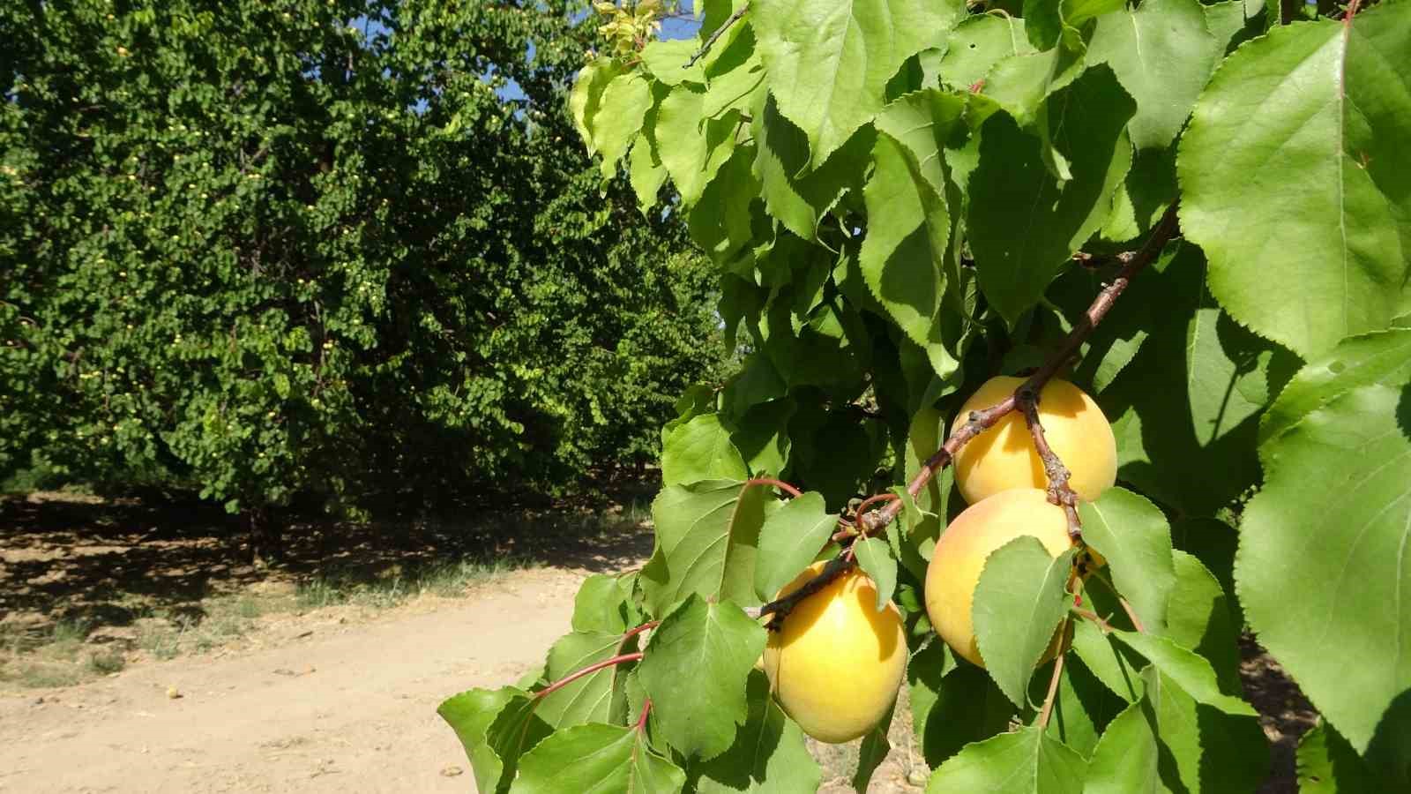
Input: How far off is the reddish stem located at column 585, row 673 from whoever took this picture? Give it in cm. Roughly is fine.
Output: 39
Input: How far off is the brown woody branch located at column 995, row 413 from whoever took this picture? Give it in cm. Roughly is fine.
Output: 33
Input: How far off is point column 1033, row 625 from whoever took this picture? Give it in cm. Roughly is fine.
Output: 27
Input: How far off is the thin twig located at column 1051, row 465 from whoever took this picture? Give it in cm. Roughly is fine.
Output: 31
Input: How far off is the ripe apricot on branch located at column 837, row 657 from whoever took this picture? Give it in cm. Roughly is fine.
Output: 34
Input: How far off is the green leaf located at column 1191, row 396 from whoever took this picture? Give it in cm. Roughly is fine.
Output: 36
